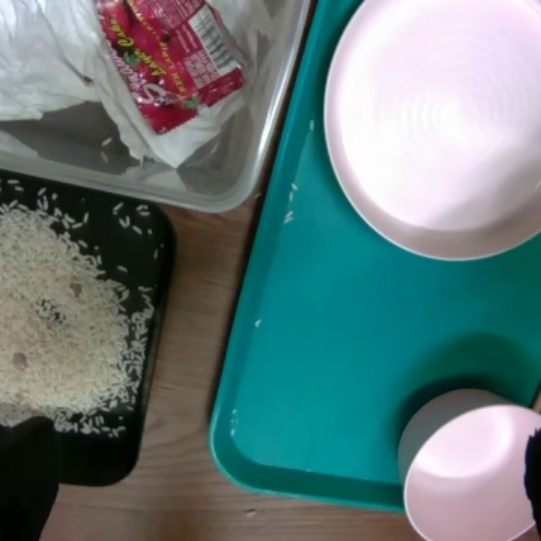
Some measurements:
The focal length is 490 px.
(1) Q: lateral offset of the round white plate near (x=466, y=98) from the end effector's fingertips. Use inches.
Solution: 4.4 inches right.
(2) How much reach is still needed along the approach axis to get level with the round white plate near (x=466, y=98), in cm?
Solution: 26.6 centimeters.
